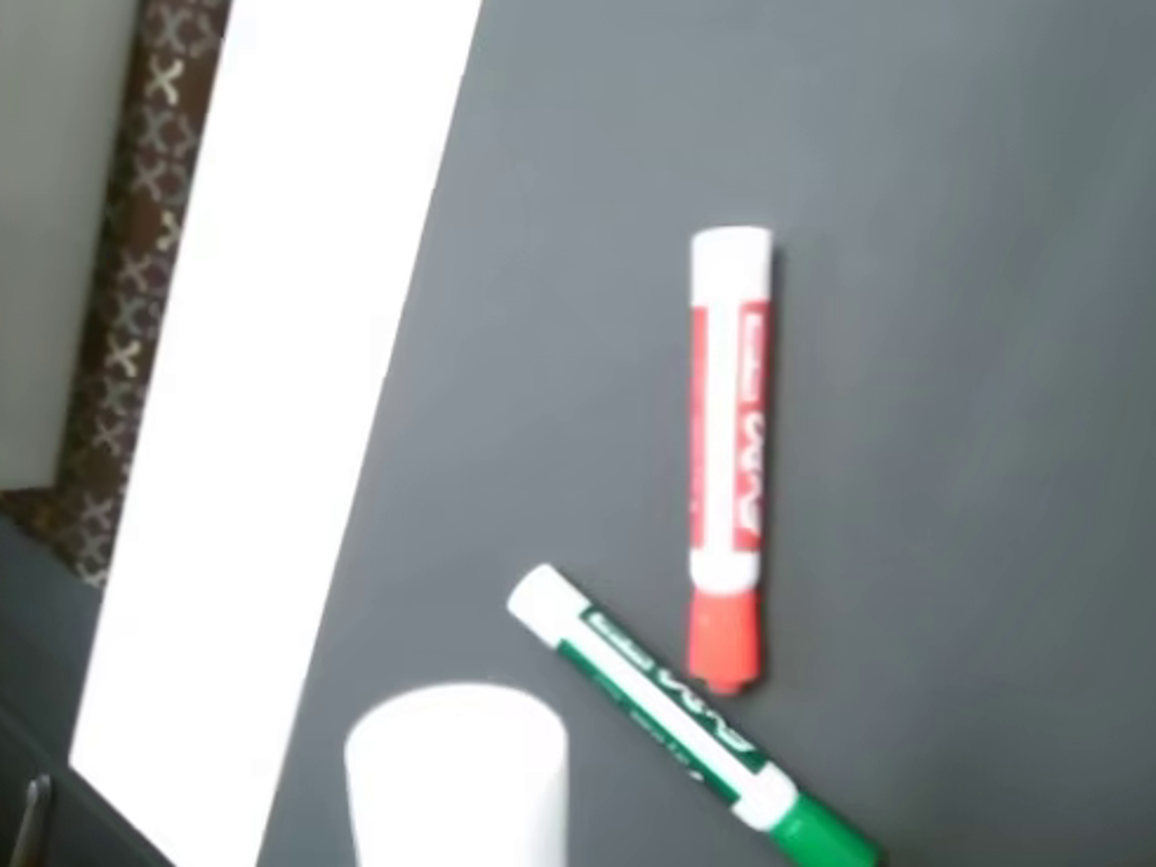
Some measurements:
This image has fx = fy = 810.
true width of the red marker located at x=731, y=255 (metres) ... 0.02
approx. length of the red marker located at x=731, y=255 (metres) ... 0.13
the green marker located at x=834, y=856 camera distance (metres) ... 0.22
